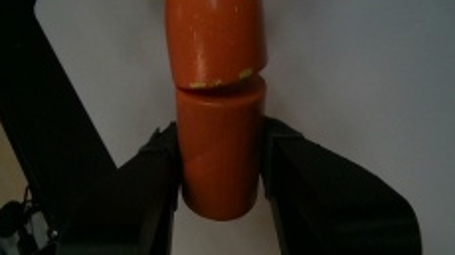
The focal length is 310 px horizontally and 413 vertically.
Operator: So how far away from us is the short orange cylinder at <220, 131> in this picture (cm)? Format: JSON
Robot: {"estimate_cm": 10.0}
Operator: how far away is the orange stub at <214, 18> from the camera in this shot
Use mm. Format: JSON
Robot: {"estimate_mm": 92}
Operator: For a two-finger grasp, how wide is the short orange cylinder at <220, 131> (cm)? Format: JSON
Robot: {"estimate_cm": 2.8}
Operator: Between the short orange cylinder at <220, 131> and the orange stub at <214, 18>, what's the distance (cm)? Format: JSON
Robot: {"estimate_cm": 2.7}
